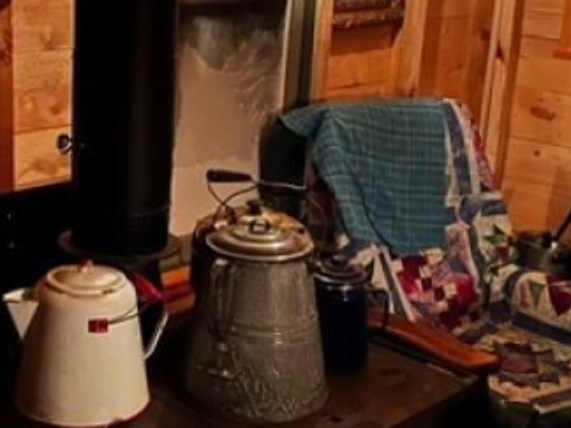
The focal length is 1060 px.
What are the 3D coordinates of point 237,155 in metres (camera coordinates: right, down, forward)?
(-0.12, -0.14, 2.59)

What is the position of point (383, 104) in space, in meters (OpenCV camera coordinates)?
(0.25, -0.28, 2.73)

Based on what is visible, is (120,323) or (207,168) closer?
(120,323)

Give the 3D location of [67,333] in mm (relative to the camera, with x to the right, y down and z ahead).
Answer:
(-298, 165, 1426)

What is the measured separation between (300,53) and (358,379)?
1.17 m

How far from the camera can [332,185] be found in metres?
2.55

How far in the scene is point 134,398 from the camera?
1.51 meters

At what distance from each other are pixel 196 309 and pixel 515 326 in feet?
4.75

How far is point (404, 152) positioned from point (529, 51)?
2.50 ft

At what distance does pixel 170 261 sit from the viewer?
240 cm

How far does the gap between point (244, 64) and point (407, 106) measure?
484 millimetres

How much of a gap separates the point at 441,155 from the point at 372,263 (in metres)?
0.40

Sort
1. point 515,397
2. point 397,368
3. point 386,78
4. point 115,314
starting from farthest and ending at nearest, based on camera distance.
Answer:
point 386,78, point 515,397, point 397,368, point 115,314

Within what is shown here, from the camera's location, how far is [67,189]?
6.76ft

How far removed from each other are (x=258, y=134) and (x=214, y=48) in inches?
11.2

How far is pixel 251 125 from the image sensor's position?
2.61m

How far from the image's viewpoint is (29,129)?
207 centimetres

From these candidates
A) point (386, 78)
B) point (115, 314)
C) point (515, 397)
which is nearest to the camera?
point (115, 314)

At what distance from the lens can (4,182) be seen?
6.59ft

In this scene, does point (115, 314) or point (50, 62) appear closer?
point (115, 314)

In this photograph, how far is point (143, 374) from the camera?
1.54 meters

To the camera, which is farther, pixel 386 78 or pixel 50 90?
pixel 386 78

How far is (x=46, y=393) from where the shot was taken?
1.46 metres
